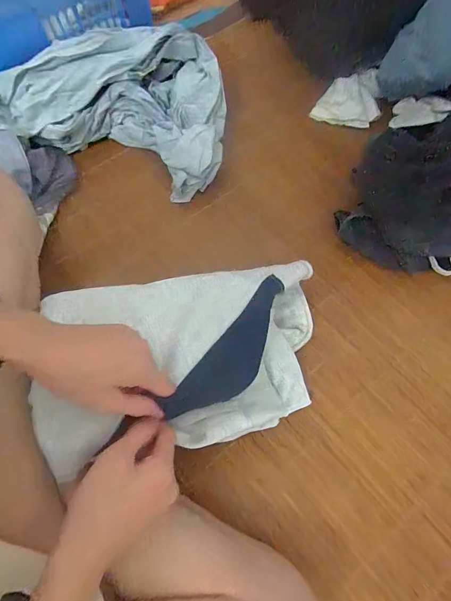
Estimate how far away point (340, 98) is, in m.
0.606
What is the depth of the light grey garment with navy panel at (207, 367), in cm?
40.1
